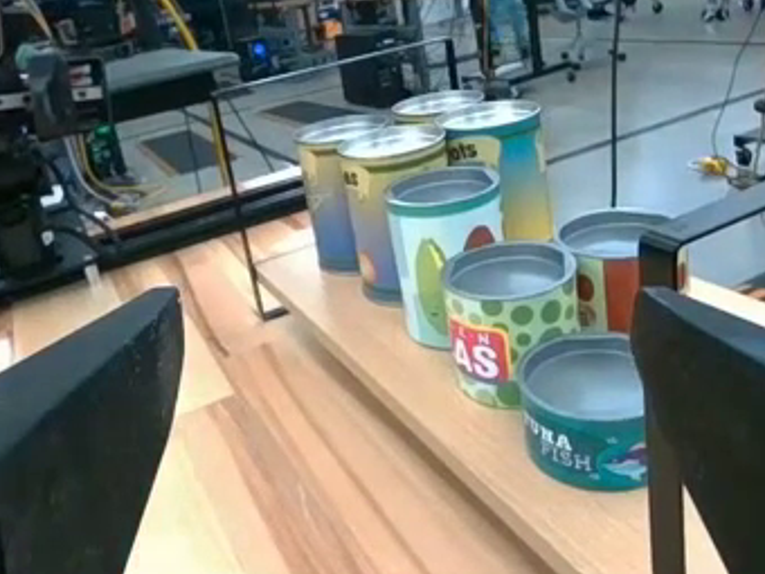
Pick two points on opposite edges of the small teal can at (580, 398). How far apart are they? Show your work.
True size ≈ 6.2 cm
Endpoints: (576, 334), (587, 489)
Apparent size = √((587 - 576)² + (489 - 334)²) = 155 px
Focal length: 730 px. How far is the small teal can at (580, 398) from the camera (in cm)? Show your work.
Depth = focal length · true size / apparent size = 730 · 6.2 / 155 = 29.2 cm
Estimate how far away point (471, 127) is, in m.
0.447
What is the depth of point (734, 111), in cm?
357.5
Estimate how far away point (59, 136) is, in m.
0.548
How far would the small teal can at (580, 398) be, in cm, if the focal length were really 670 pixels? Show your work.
Depth = focal length · true size / apparent size = 670 · 6.2 / 155 = 26.8 cm
